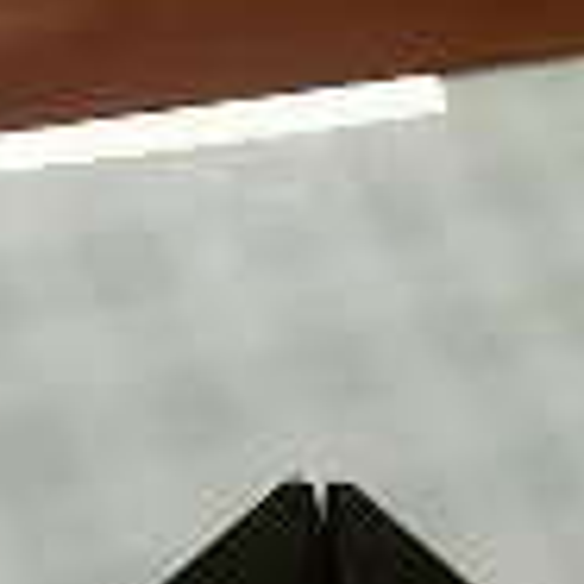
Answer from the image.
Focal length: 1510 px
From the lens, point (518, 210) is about 76.8 cm away.
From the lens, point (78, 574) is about 58.7 cm away.
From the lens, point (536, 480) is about 68.4 cm away.
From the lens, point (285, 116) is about 74.5 cm away.
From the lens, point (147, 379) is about 64.1 cm away.
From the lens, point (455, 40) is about 81.9 cm away.
